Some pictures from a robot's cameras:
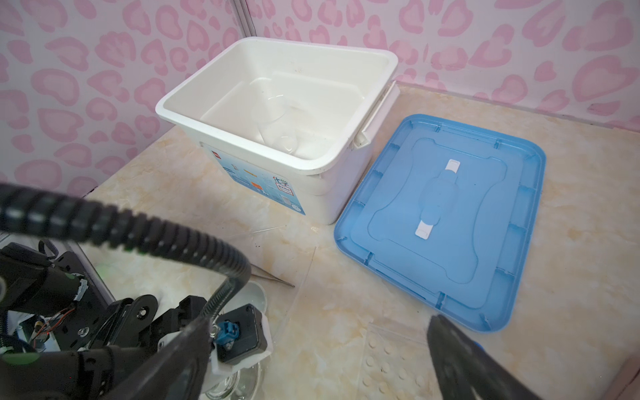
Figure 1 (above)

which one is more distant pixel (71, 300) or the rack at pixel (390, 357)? Pixel (71, 300).
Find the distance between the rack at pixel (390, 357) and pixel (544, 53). 561 millimeters.
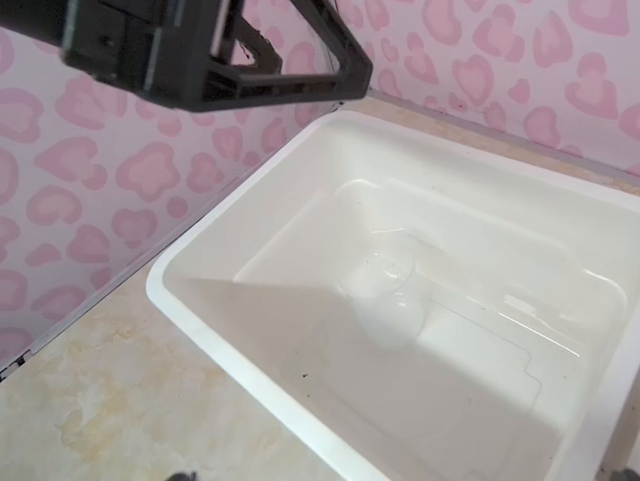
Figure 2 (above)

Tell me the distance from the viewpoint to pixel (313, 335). 474 millimeters.
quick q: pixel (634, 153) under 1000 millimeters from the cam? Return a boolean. True
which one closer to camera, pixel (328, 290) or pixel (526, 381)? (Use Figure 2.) Pixel (526, 381).
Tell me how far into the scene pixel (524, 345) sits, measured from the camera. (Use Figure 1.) 262 millimeters.
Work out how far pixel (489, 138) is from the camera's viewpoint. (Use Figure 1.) 422 millimeters.
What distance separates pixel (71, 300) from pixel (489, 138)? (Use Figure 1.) 777 millimeters.
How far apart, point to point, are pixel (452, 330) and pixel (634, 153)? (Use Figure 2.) 323 millimeters.
